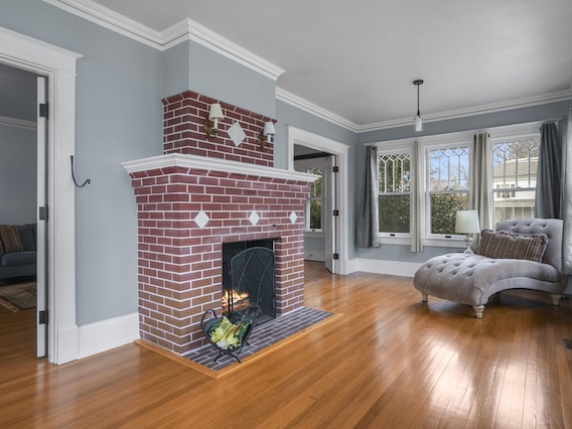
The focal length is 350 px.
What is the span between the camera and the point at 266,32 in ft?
9.75

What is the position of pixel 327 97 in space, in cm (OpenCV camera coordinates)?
(55, -154, 463)

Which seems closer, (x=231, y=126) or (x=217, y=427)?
(x=217, y=427)

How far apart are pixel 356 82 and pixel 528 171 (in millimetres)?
2755

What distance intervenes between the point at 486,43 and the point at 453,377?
111 inches

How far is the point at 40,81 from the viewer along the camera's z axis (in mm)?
2464

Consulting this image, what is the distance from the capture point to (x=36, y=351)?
8.45ft

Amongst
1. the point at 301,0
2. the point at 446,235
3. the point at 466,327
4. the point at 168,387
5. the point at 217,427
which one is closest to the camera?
the point at 217,427

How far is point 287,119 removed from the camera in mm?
4562

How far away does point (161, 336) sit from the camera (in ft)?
8.87

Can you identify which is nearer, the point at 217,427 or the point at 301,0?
the point at 217,427

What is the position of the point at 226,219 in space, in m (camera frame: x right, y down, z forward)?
(-0.49, 0.04, 2.88)

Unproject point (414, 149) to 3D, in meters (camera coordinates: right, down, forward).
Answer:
(2.01, -1.02, 5.54)

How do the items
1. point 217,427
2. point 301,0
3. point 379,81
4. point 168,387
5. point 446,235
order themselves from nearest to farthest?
1. point 217,427
2. point 168,387
3. point 301,0
4. point 379,81
5. point 446,235

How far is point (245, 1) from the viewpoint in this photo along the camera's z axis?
253 cm

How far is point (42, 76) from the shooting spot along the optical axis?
8.07ft

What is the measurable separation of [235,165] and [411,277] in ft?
12.7

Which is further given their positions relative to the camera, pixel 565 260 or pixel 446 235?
pixel 446 235

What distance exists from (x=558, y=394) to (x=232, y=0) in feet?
10.6

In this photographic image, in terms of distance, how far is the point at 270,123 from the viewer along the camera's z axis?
3.45m

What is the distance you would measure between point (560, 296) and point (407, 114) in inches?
122

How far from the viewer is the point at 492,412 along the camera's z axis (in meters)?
1.83

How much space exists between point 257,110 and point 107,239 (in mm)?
1830
